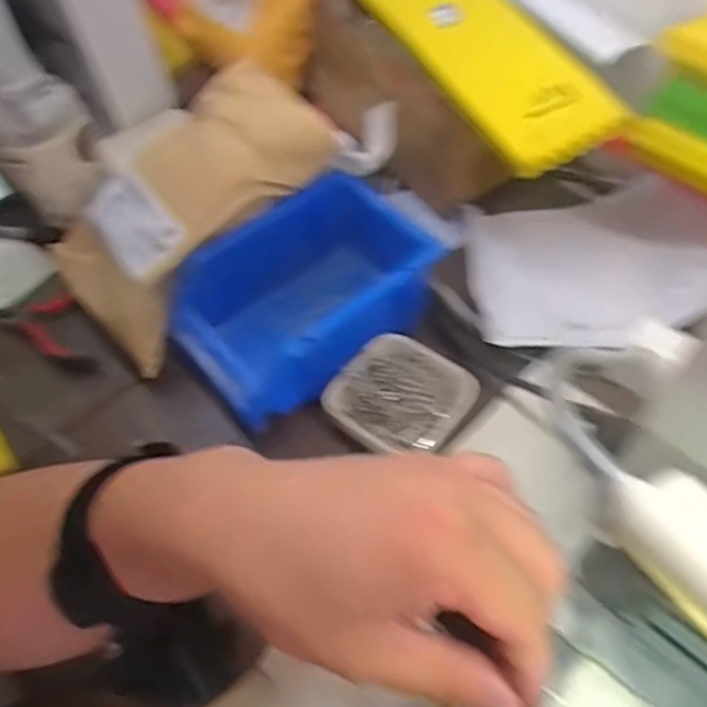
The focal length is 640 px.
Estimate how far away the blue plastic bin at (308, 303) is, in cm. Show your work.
Opposite edges: (199, 372), (406, 216)
True size ≈ 20.0 cm
Size in pixels = √((406 - 199)² + (372 - 216)²) = 259 px
Depth = focal length × true size / size in pixels = 640 × 20.0 / 259 = 49.4 cm
